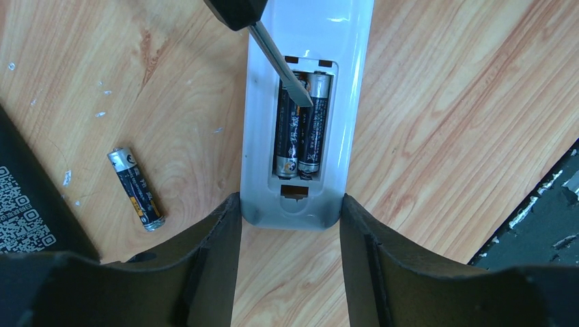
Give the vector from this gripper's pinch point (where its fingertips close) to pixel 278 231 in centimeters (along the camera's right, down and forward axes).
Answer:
(-0.7, 1.8, 1.0)

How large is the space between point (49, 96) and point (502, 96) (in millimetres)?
216

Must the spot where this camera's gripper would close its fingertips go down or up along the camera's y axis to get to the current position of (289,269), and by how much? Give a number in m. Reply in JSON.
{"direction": "down", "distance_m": 0.041}

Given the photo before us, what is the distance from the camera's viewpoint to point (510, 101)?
147mm

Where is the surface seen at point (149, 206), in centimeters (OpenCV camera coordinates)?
(-7.0, 1.9, 14.2)

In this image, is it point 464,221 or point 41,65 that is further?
point 464,221

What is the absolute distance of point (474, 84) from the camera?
14.3cm

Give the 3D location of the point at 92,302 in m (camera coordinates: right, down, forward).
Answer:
(-0.028, 0.019, 0.041)

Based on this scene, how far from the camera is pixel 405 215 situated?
0.528 feet

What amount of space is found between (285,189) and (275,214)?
0.040ft

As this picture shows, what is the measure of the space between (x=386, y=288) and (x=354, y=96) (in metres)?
0.08

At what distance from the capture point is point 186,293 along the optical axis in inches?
2.67

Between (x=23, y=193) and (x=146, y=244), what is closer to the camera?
(x=23, y=193)

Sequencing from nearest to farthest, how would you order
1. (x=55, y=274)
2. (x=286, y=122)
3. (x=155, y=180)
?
(x=55, y=274) < (x=286, y=122) < (x=155, y=180)

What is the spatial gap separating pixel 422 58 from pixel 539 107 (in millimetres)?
69

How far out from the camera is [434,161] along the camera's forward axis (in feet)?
0.50

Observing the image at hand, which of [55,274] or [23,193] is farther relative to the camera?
[23,193]

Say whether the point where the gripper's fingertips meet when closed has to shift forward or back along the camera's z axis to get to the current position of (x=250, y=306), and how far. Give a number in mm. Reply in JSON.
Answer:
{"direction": "forward", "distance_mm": 22}

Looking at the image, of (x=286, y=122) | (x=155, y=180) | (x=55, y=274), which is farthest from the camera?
(x=155, y=180)

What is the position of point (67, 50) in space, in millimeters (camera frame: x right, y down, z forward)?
(-100, -51, 128)

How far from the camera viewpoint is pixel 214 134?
0.468ft

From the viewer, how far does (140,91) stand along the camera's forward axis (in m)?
0.14

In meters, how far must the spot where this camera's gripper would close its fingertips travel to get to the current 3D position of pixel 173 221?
0.06

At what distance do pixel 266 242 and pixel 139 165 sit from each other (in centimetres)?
7.6

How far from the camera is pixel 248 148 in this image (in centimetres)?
12.7

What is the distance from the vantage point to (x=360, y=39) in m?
0.12

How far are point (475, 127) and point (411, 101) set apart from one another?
0.04 m
